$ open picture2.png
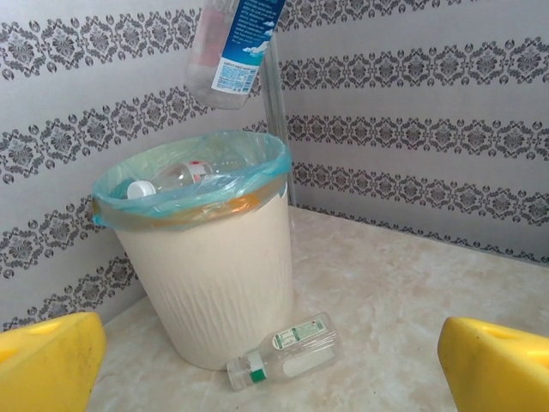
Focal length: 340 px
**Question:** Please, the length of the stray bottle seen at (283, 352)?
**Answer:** 16.1 cm

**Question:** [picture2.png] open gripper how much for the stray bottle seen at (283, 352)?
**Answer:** 7.0 cm

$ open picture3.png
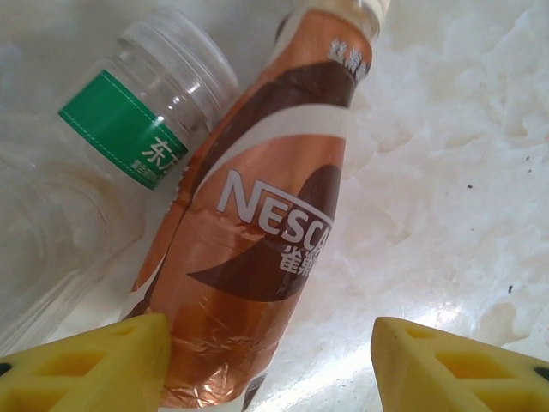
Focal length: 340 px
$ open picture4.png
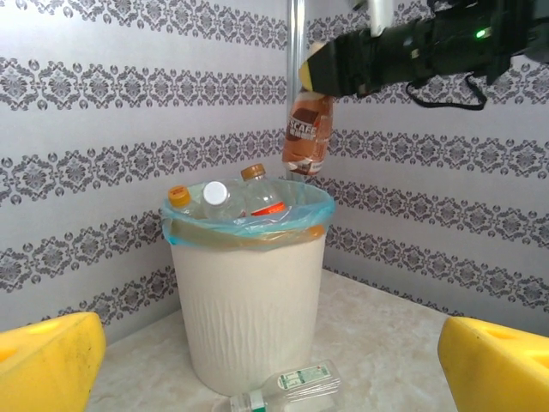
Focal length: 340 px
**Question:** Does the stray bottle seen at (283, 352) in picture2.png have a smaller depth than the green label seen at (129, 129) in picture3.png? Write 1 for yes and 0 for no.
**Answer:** 0

